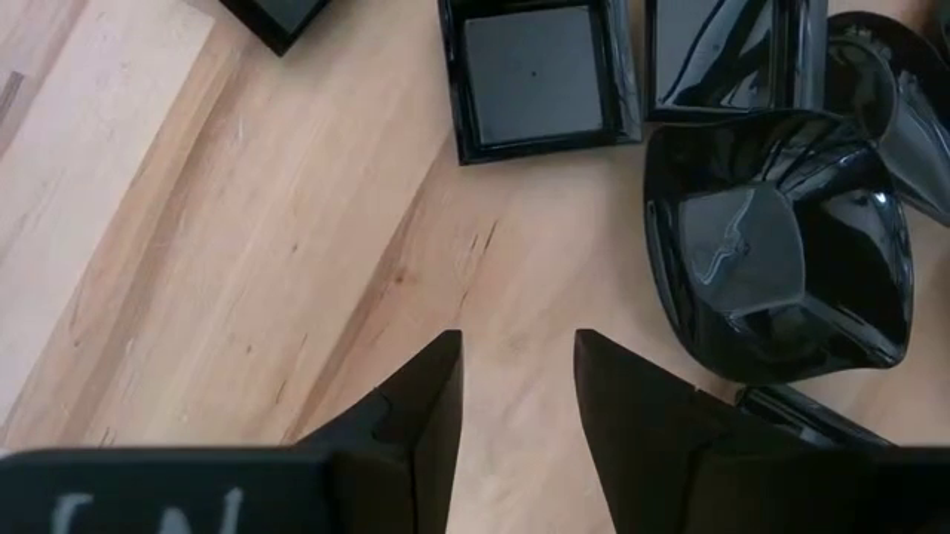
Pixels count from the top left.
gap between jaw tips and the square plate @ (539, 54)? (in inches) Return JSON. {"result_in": 4.4}
